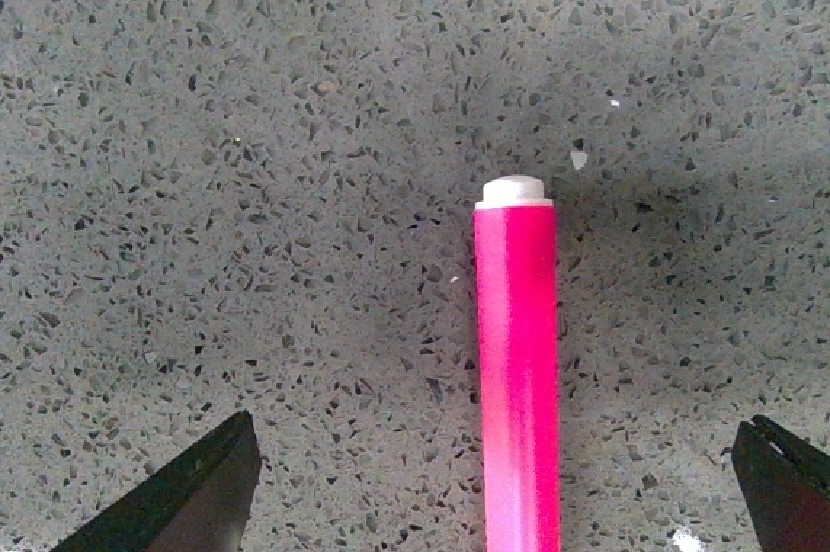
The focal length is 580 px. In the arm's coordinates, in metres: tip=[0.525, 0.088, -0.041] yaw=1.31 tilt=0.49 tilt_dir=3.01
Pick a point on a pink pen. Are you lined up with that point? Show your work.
Pink pen: pixel (515, 215)
Spot straight below the gripper: (484, 413)
Error right in the picture ≈ 0.004 m
Error up in the picture ≈ 0.038 m
Picture right, in the arm's axes = (cos(yaw), sin(yaw)) = (cos(1.31), sin(1.31)) = (0.258, 0.966)
Picture up, in the arm's axes = (-sin(yaw), cos(yaw)) = (-0.966, 0.258)
Move = error right × picture right + error up × picture up = 0.004 × (0.258, 0.966) + 0.038 × (-0.966, 0.258) = (-0.036, 0.014) m
Target = tip + move = (0.525, 0.088) + (-0.036, 0.014) = (0.489, 0.102) m
Distance to move = √((-0.036)² + 0.014²) = 0.039 m
Lined up (within 0.02 m)? 0.039 ≥ 0.02, so no
